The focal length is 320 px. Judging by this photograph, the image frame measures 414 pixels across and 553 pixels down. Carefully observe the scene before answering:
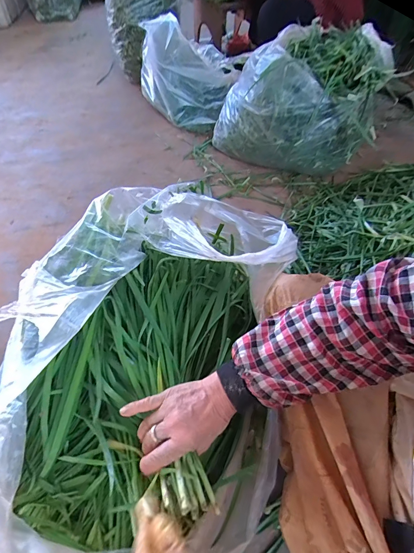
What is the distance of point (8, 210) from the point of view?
46.51 inches

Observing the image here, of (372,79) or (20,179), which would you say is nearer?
(372,79)

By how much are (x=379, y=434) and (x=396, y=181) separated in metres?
0.98

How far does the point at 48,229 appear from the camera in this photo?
1.12 m

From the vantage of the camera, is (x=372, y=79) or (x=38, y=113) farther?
(x=38, y=113)

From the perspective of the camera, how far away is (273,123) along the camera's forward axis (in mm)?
1064

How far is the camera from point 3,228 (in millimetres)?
1132

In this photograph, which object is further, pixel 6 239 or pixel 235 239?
pixel 6 239

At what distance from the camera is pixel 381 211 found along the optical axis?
959mm

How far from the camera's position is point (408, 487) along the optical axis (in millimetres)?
345

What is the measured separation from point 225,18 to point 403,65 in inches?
36.77

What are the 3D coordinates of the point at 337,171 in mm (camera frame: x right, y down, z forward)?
(513, -414, 1261)

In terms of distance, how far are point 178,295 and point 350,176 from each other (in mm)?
1079

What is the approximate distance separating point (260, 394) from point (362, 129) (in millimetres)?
1069

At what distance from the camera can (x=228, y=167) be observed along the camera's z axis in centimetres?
128.4

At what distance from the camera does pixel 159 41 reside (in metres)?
1.31

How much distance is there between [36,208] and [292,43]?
1074 mm

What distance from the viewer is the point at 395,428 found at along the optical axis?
37.7 centimetres

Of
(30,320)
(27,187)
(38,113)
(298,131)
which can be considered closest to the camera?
(30,320)

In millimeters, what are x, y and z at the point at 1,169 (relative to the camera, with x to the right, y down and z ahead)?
(-834, -435, 1302)

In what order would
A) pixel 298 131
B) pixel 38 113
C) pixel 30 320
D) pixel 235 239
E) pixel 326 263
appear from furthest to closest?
pixel 38 113 → pixel 298 131 → pixel 326 263 → pixel 235 239 → pixel 30 320

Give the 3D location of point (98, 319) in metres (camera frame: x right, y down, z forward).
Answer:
(-0.167, 0.066, 0.493)

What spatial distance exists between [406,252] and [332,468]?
666 mm
